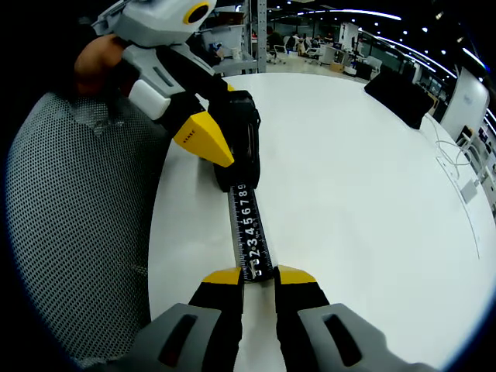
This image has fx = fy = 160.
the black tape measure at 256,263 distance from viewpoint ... 5 in.
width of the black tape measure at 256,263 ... 1 in.
